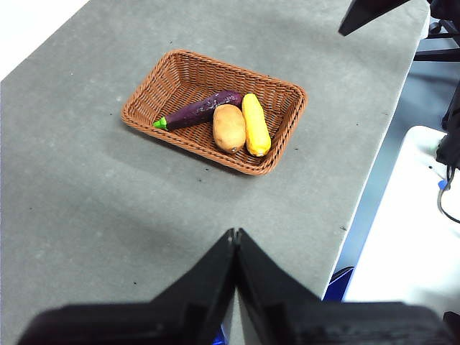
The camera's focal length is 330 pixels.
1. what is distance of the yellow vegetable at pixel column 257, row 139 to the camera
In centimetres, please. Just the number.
54.5
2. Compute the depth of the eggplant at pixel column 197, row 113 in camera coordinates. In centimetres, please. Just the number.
58.5
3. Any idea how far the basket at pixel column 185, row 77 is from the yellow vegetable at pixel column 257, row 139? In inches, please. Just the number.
9.2
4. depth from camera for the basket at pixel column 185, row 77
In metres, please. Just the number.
0.668
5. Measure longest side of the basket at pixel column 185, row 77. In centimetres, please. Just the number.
28.4
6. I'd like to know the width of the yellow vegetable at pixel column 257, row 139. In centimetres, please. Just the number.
3.4
